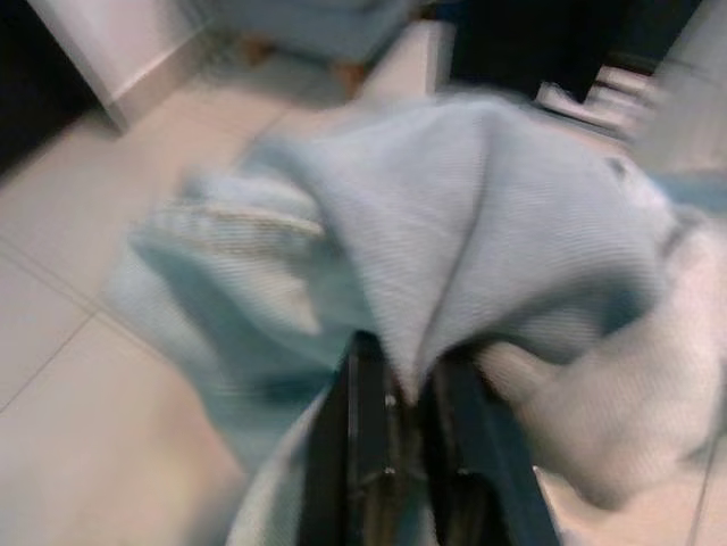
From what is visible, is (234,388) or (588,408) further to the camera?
(234,388)

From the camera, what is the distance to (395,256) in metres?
0.085

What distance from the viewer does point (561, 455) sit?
3.19 inches

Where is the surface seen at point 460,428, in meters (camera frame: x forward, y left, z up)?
(0.070, -0.015, -0.025)

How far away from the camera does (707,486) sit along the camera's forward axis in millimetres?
715

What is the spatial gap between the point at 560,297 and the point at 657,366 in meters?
0.020

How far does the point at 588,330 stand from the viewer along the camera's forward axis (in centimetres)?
8.4

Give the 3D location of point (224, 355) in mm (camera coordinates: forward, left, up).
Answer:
(120, 36, -23)

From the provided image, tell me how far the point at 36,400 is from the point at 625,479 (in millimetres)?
1002

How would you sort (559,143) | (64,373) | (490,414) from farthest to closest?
(64,373), (559,143), (490,414)

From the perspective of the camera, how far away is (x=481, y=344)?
8.4 centimetres

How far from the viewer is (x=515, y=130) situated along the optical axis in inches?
3.96

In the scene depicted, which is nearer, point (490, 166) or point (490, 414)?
point (490, 414)

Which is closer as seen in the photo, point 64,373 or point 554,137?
point 554,137

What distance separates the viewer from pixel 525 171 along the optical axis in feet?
0.297

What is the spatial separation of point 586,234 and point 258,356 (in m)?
0.082

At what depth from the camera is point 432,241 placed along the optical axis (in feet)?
0.287

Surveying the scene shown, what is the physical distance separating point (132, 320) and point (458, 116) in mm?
96

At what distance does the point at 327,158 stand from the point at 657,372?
0.080m

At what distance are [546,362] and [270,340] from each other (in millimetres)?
64

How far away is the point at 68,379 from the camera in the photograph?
0.837 meters

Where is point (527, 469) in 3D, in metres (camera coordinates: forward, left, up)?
(0.067, -0.024, -0.030)

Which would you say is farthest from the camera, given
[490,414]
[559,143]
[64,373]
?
[64,373]
